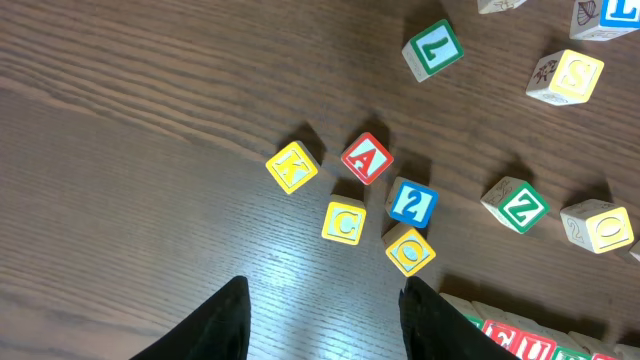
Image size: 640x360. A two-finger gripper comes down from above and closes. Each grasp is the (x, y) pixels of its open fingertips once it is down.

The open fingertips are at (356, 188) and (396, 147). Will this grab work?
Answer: Yes

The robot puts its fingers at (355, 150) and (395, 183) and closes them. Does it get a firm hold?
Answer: No

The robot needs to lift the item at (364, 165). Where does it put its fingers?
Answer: [[340, 177], [390, 135]]

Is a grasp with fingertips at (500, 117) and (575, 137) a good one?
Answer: No

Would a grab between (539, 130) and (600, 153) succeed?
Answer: No

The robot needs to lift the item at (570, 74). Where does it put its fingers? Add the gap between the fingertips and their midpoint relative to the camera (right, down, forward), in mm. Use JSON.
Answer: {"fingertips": [[504, 75], [600, 97]], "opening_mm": 77, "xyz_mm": [180, -73, 252]}

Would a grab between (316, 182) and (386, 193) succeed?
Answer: No

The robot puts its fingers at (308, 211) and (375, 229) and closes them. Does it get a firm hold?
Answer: Yes

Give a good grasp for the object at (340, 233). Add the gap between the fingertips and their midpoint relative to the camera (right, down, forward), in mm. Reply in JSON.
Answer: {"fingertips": [[314, 207], [372, 223]], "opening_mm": 51, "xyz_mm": [18, 29, 274]}

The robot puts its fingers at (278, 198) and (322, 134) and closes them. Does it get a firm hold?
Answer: Yes

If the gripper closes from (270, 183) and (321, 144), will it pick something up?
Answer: Yes

